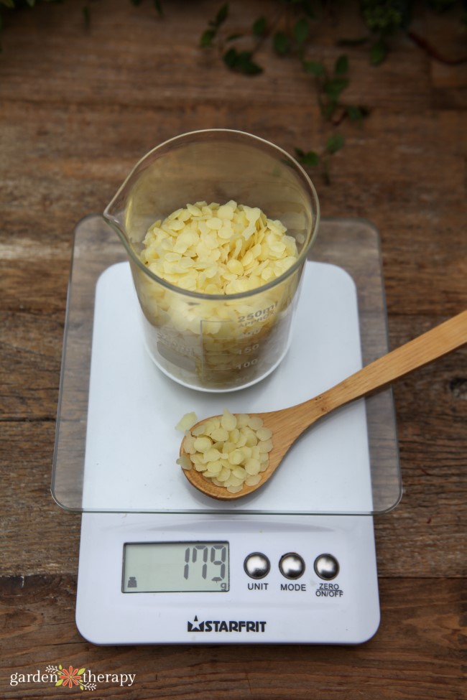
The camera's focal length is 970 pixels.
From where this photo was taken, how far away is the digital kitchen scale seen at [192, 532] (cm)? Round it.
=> 41
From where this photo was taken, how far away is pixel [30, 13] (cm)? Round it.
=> 54
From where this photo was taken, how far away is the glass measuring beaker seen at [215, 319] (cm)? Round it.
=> 38
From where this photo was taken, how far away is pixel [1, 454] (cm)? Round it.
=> 44
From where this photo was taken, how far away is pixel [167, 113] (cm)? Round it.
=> 52
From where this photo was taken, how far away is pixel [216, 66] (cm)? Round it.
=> 53
